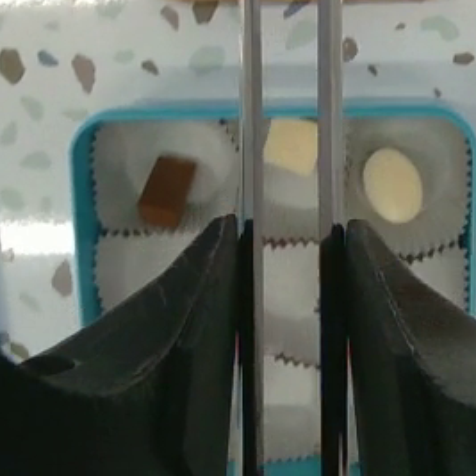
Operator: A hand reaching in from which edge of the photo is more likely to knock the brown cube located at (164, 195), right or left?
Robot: Left.
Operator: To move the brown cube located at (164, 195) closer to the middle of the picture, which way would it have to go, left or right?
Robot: Right.
